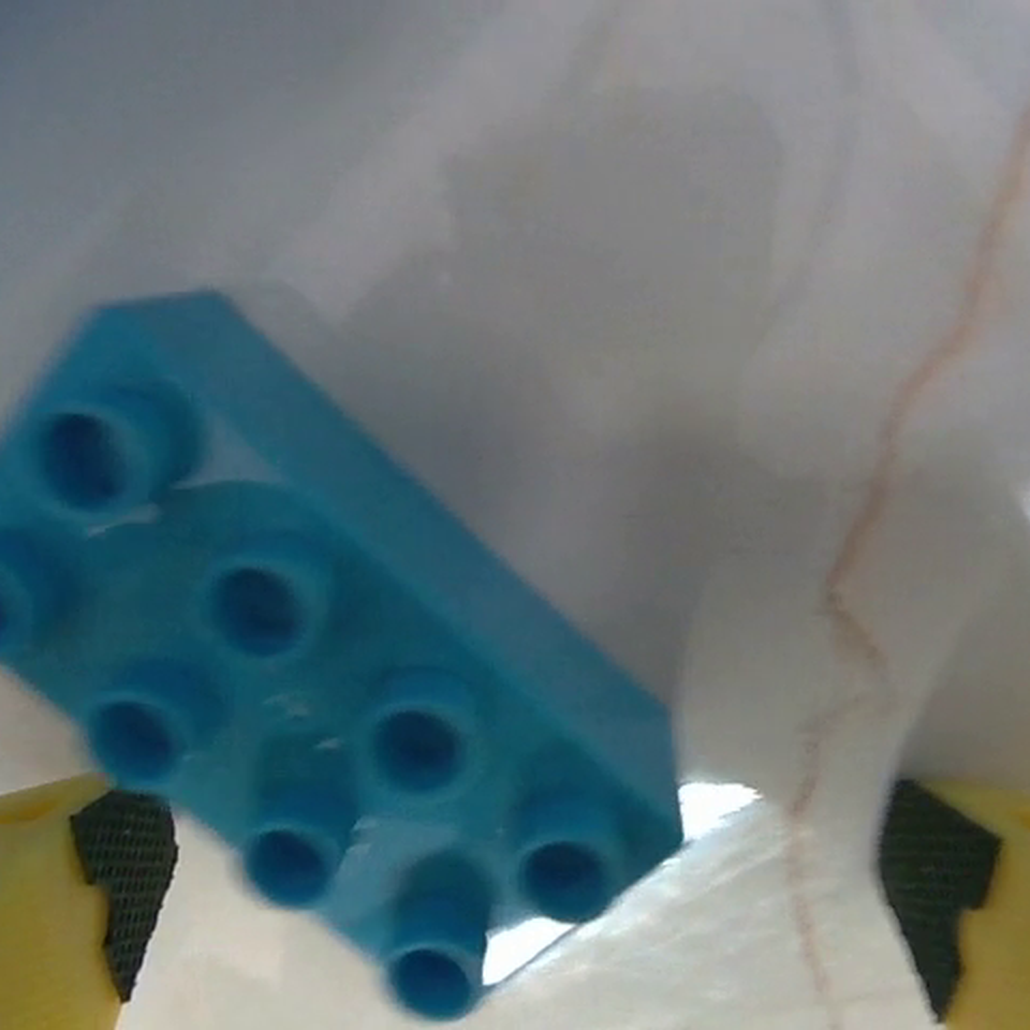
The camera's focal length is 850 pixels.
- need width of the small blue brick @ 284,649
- 0.035 metres
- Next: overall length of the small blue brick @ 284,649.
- 0.059 metres
